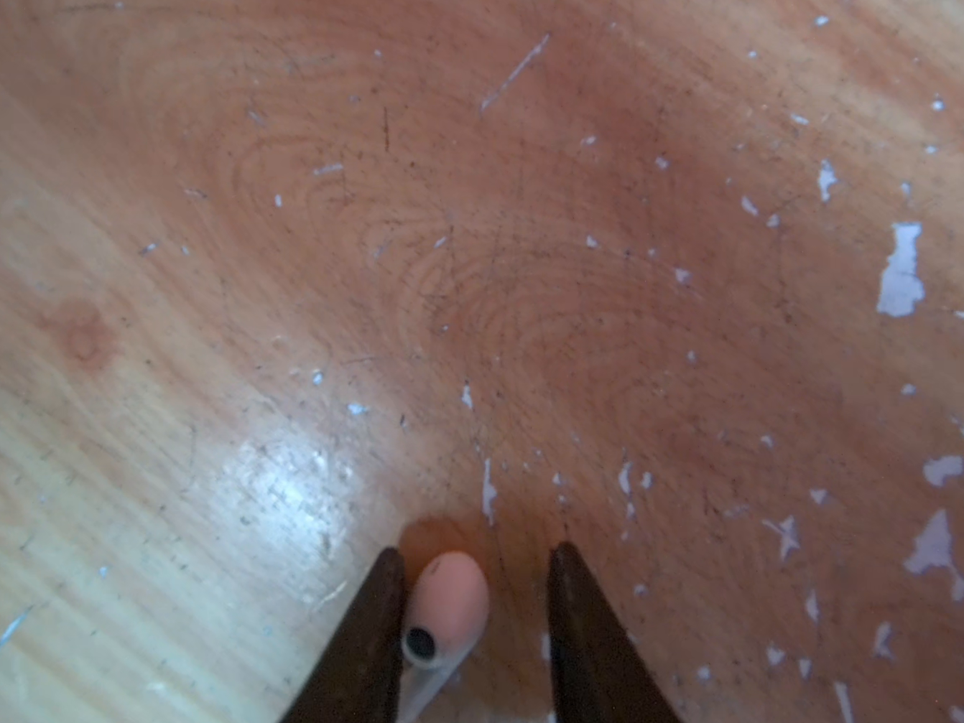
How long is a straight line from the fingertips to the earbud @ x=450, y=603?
0.7cm

